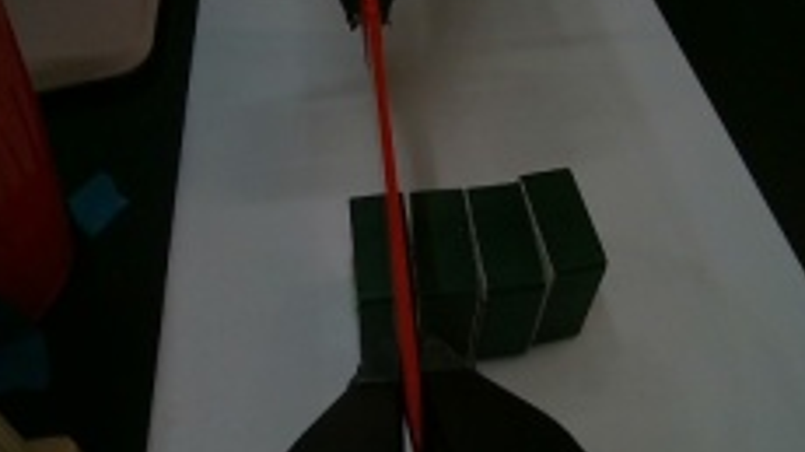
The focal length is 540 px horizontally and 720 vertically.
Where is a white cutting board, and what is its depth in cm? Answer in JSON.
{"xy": [701, 380], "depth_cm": 21.1}
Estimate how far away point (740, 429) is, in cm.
20.1
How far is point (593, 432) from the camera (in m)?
0.20
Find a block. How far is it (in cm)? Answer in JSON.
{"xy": [572, 247], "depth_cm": 19.2}
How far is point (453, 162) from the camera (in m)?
0.27
